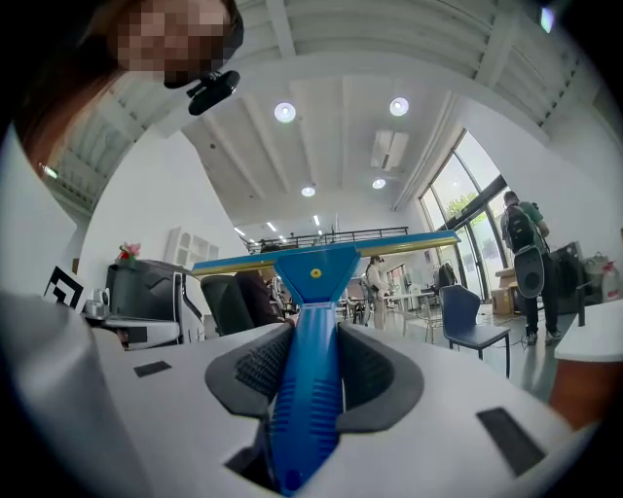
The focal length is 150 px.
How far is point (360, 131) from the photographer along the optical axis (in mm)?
4054

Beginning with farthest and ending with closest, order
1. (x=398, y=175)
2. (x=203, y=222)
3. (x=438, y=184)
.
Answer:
1. (x=398, y=175)
2. (x=438, y=184)
3. (x=203, y=222)

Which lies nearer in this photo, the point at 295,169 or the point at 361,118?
the point at 361,118

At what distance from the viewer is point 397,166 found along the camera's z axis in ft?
16.894

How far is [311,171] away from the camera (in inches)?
232.24

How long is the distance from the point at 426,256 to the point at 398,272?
1603mm

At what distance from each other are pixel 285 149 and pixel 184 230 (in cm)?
471.5

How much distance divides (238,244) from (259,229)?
3744 mm

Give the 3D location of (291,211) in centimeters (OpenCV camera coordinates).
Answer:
(-114.2, -192.8, 707.5)

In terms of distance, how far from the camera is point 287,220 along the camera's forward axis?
284.30 inches

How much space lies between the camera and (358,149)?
4722 millimetres

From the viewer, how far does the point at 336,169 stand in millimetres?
5817

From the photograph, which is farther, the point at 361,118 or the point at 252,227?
the point at 252,227

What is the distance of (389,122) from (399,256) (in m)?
5.477

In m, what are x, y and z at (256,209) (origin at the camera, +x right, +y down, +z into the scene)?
(-2.988, -2.105, 7.113)

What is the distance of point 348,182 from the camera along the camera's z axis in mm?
6345

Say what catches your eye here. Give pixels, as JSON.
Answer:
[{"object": "blade", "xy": [325, 251]}]

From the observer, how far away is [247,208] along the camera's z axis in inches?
280.65
